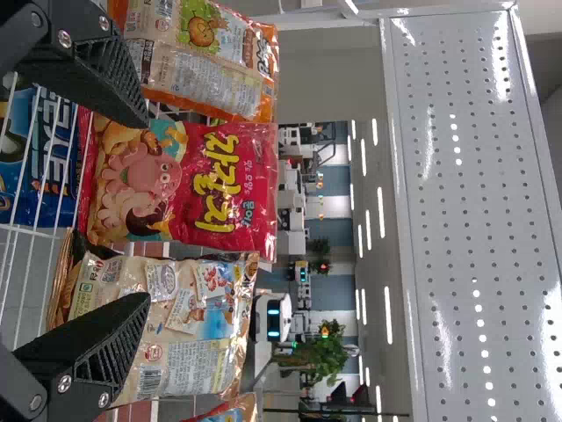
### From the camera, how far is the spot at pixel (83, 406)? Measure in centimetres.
Roughly 9.6 centimetres.

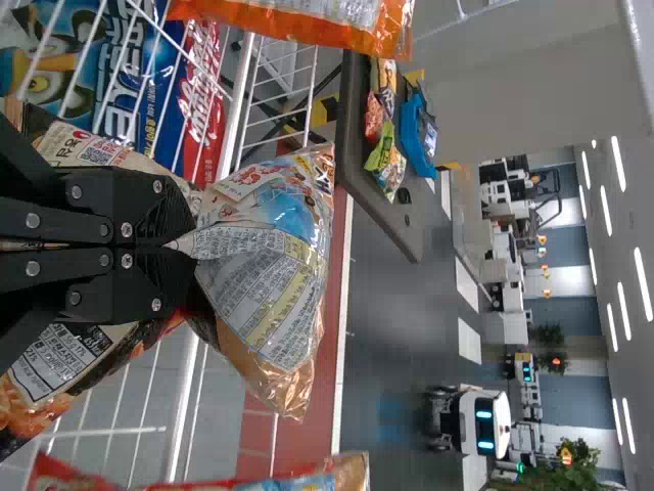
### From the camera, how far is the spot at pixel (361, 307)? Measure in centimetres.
Roughly 299.9 centimetres.

